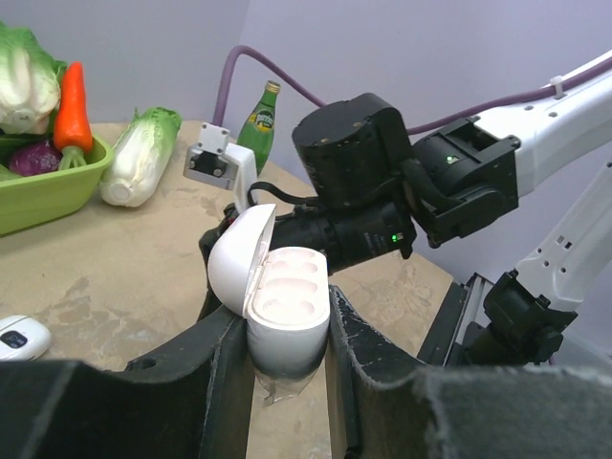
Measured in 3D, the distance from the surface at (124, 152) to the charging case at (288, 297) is 48 cm.
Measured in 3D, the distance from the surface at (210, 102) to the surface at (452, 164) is 80 cm.
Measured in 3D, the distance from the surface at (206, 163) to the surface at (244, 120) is 74 cm.
